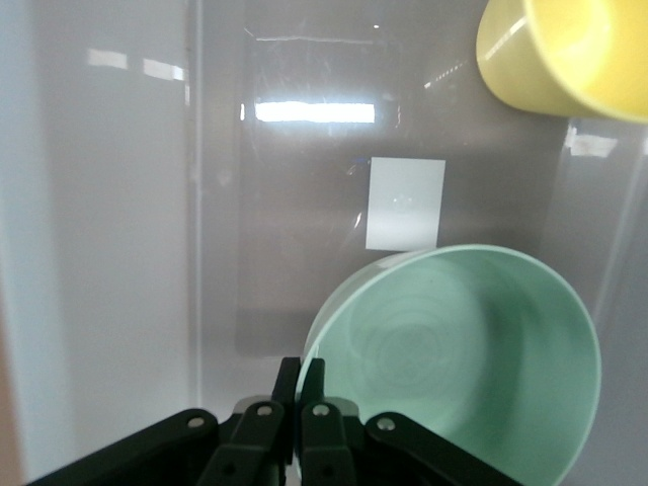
(1) how far away is pixel (177, 416) from the camera in this shot
Solution: 11.3 cm
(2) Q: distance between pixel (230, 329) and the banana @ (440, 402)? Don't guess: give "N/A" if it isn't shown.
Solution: N/A
